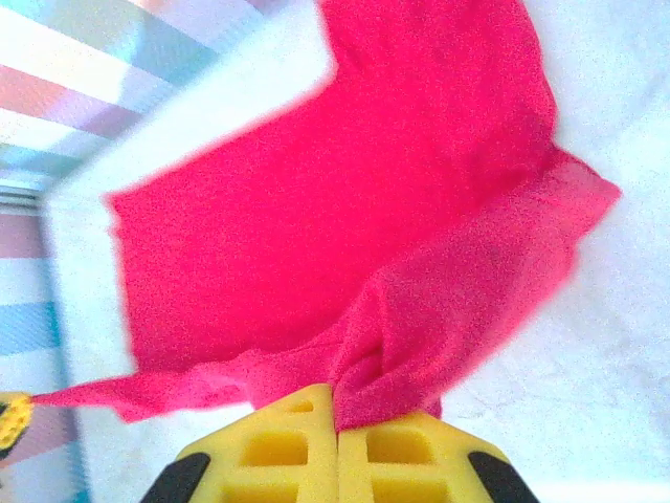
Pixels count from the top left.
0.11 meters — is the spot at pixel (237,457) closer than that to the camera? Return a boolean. True
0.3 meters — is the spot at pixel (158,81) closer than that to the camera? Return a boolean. False
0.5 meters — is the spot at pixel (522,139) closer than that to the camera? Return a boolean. True
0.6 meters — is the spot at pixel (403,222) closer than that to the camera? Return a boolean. True
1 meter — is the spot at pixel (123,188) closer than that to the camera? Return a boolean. True
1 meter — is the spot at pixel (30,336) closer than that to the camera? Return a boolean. True
